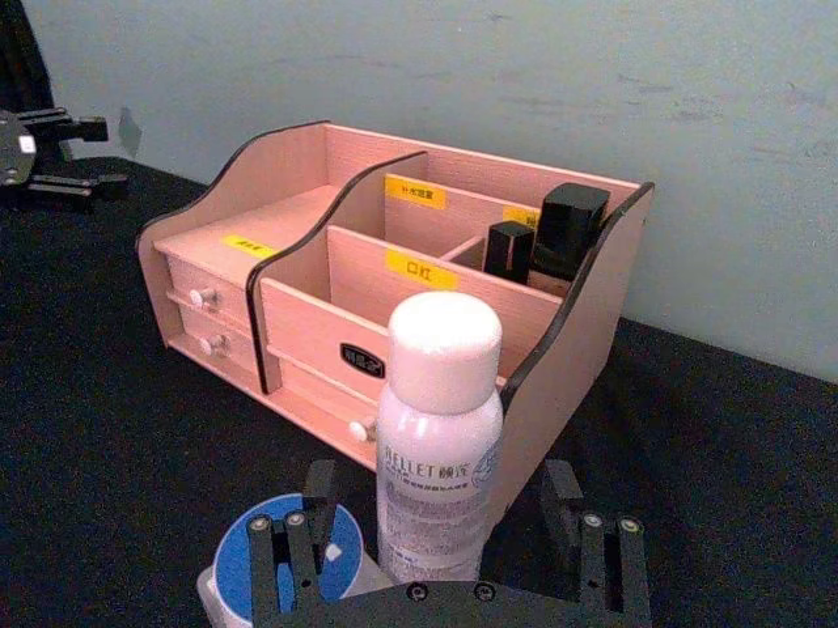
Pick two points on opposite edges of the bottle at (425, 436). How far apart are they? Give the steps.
Physical size ≈ 4.1 cm
Endpoints: (377, 436), (499, 436)
Apparent size = 499 - 377 = 122 px
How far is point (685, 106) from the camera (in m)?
0.36
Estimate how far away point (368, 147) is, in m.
0.43
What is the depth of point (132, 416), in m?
0.33
